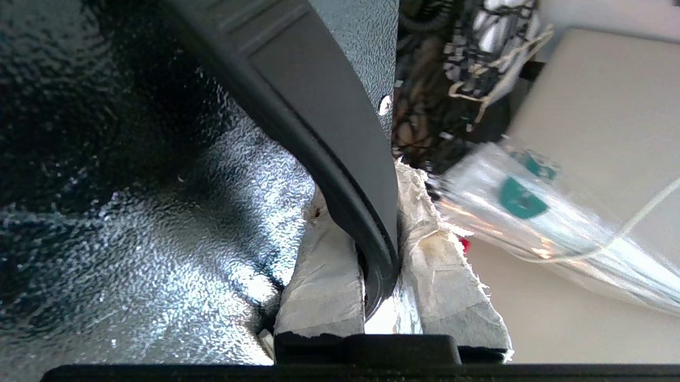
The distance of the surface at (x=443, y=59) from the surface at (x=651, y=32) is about four hundred fifty-eight millimetres.
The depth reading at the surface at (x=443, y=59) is six hundred fifty-two millimetres.
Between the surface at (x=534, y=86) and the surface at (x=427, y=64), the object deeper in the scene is the surface at (x=534, y=86).
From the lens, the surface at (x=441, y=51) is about six hundred forty millimetres away.
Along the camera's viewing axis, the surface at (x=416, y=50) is six hundred fourteen millimetres out.
